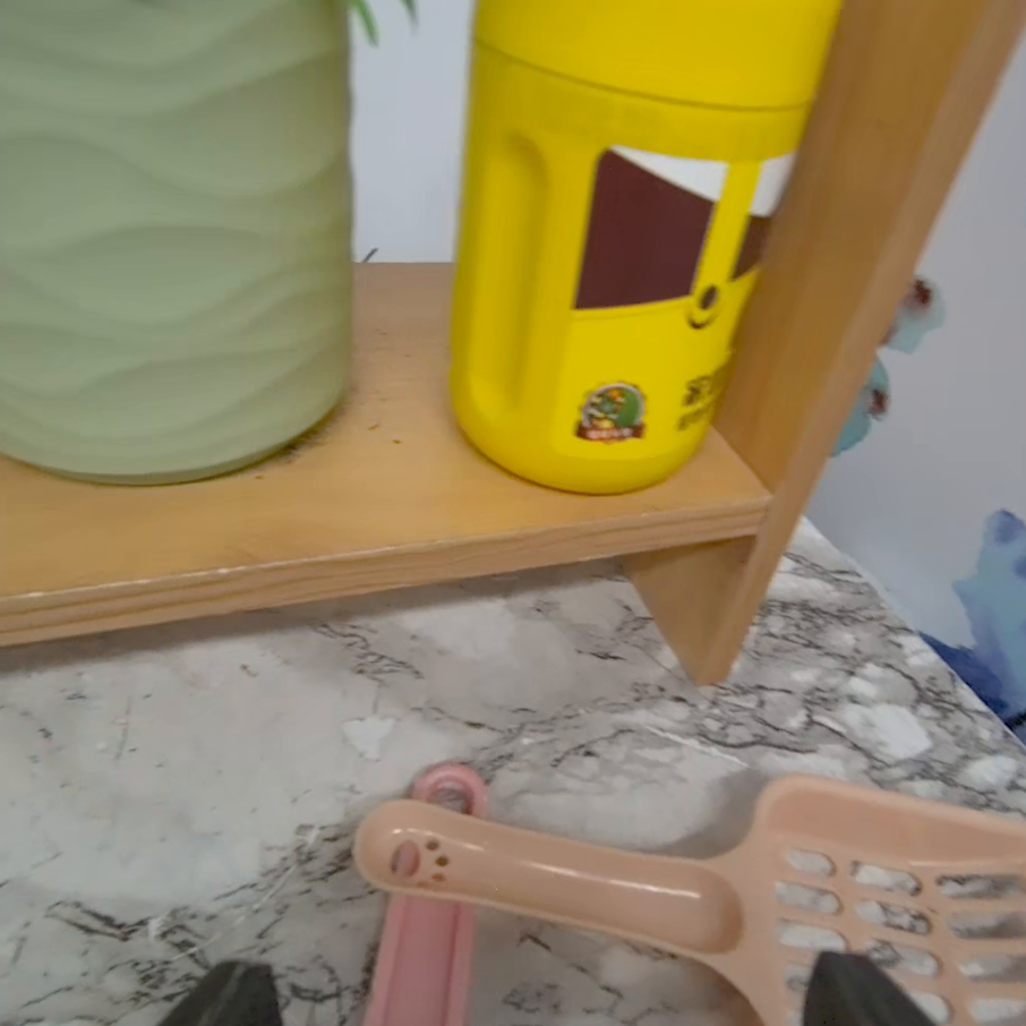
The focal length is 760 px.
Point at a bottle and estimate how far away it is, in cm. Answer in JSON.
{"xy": [653, 10], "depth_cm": 13.5}
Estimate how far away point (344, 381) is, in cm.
20.2
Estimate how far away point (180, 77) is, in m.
0.129
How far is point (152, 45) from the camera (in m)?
0.125
